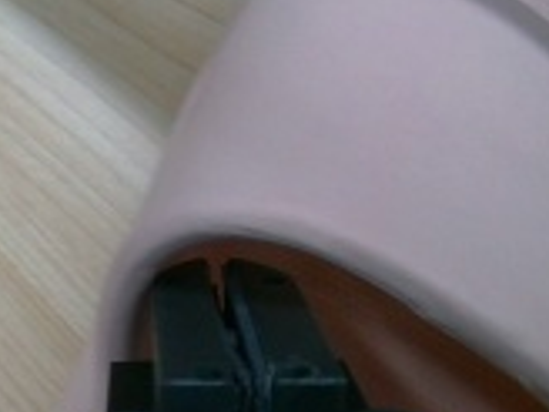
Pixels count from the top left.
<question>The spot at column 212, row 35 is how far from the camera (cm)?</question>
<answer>Around 18.3 cm.</answer>
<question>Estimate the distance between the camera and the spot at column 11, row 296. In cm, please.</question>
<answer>I'd estimate 15.1 cm.</answer>
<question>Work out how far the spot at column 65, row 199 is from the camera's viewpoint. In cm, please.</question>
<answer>The camera is 16.2 cm from the spot at column 65, row 199.</answer>
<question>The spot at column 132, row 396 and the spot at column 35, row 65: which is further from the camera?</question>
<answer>Looks like the spot at column 35, row 65.</answer>
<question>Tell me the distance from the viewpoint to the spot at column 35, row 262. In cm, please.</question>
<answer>The camera is 15.5 cm from the spot at column 35, row 262.</answer>
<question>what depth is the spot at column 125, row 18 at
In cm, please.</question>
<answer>It's roughly 18.1 cm from the lens.</answer>
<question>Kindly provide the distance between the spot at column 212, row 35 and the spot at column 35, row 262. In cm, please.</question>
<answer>Estimated: 7.2 cm.</answer>
